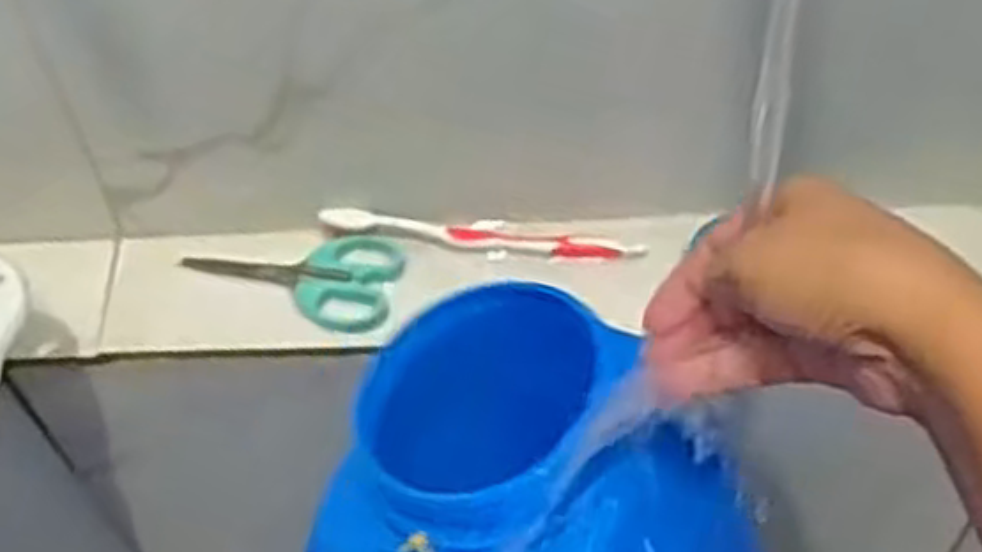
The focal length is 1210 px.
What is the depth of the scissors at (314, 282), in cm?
67.3
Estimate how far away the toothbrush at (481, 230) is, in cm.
67.0
